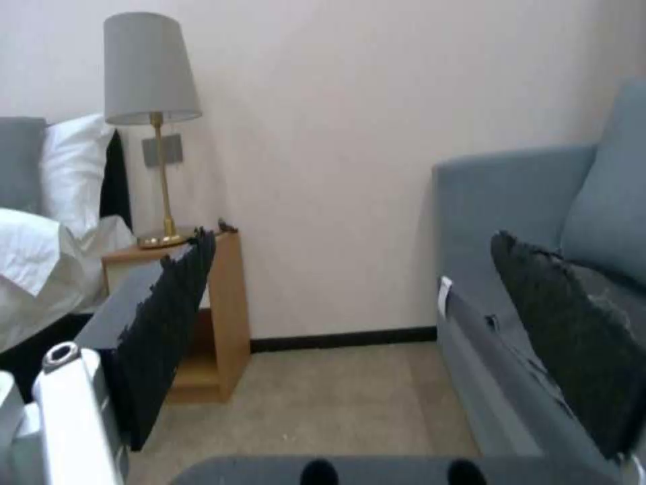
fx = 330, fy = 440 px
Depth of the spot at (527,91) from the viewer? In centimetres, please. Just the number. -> 124.8
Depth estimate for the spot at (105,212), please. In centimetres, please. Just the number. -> 136.1
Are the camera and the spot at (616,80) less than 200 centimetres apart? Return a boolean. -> true
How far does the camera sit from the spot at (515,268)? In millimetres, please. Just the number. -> 100
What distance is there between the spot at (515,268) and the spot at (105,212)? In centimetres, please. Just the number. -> 159.3
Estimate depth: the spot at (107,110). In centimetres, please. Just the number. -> 110.5
